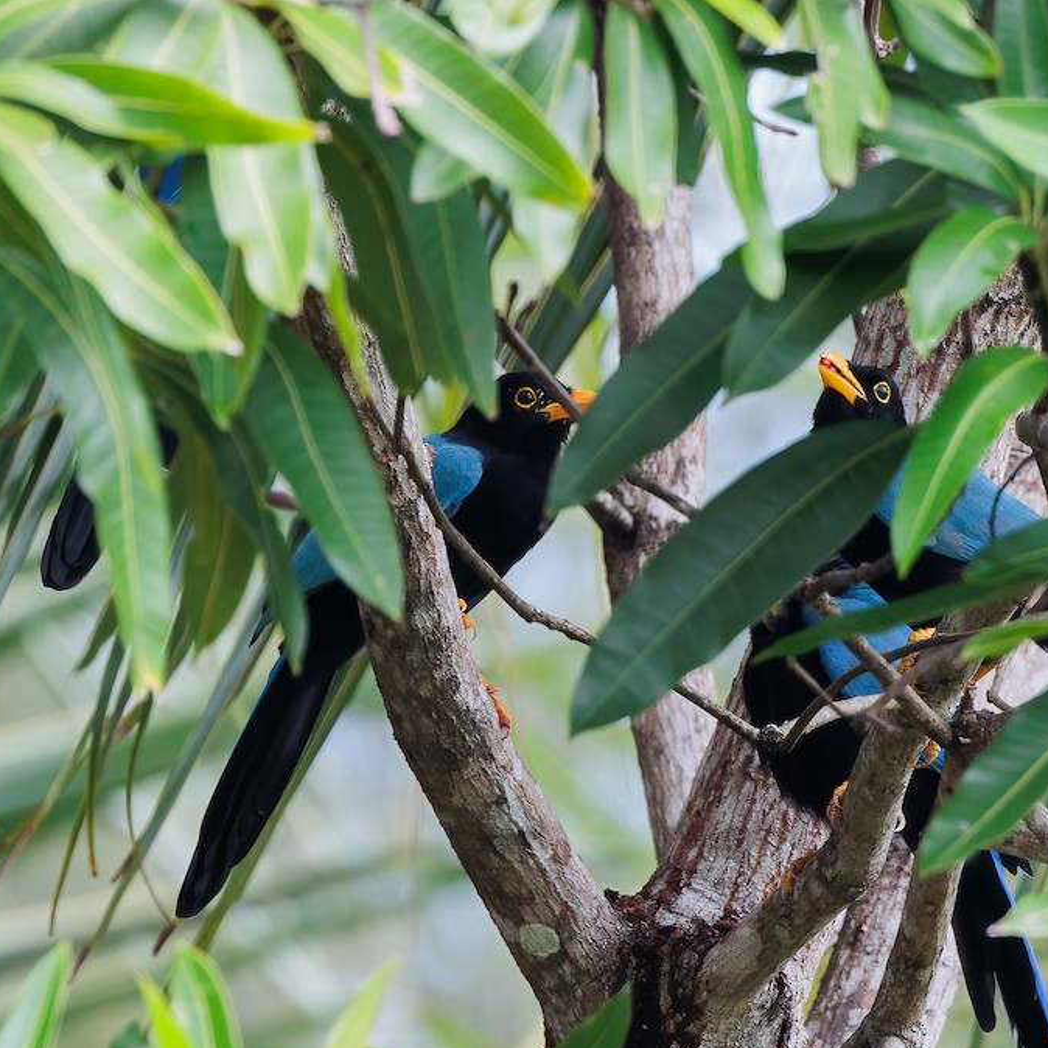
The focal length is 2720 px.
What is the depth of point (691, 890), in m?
1.916
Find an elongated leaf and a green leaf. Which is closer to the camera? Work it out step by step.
Elongated leaf: pixel (734, 565), depth ~ 129.1 cm
Green leaf: pixel (109, 453), depth ~ 114.7 cm
Depths: 114.7 < 129.1
Answer: green leaf
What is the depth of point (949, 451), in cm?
121.8
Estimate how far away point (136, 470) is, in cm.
114.5
